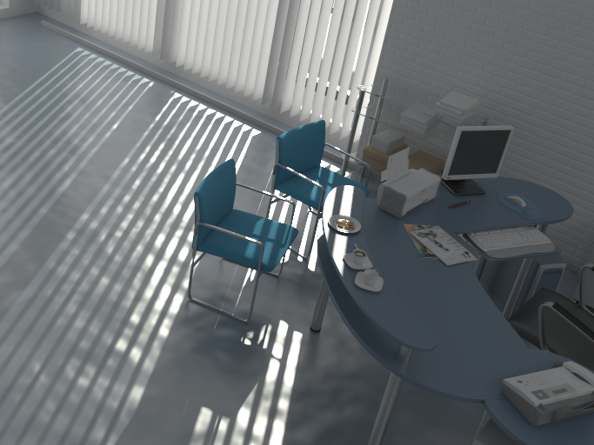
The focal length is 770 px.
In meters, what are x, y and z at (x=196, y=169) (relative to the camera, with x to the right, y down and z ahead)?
(-0.76, -0.40, 5.78)

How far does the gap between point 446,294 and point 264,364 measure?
108cm

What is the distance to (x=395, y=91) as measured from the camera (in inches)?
217

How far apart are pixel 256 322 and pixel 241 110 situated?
2896 mm

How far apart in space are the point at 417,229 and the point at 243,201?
1.74 m

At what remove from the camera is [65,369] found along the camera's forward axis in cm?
383

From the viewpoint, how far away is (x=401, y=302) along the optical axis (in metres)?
3.29

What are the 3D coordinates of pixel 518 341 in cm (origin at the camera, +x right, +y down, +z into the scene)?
(96, 51, 346)

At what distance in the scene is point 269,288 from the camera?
15.4ft

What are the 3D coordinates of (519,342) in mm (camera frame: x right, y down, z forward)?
(959, 518, 3447)

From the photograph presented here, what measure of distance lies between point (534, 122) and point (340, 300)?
8.37ft

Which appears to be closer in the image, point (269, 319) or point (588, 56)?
point (269, 319)

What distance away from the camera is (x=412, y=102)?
5.40 metres

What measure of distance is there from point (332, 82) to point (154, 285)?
251cm

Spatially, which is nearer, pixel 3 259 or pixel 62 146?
pixel 3 259

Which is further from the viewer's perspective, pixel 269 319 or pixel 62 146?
pixel 62 146

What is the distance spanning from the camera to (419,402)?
4.12 metres

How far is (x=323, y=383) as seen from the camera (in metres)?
4.10

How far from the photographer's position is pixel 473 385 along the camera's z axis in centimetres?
316

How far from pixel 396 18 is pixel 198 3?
6.57ft

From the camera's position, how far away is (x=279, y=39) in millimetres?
6387

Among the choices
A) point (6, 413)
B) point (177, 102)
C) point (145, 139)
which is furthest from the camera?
point (177, 102)

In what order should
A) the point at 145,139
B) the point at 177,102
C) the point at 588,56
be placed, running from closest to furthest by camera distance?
the point at 588,56, the point at 145,139, the point at 177,102
